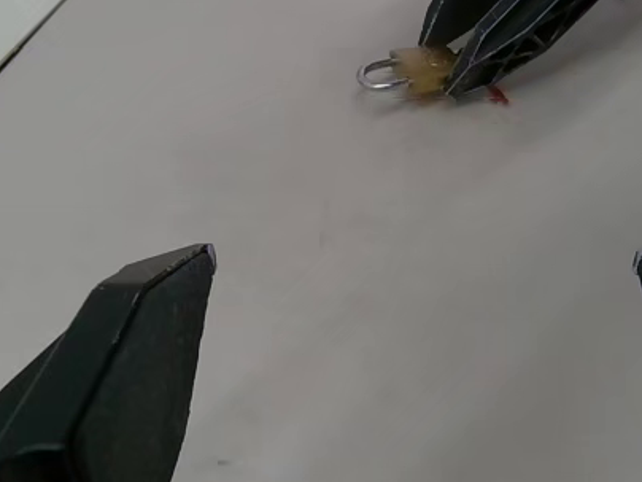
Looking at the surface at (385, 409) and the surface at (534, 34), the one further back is the surface at (534, 34).
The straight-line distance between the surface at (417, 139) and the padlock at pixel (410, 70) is 31 mm.
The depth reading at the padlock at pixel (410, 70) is 243 mm.
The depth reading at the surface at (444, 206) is 214 mm.
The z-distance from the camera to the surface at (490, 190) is 215 mm.
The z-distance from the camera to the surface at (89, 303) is 75 mm.
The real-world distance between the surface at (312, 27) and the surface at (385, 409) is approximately 172 mm.
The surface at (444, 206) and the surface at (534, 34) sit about 72 mm from each other.
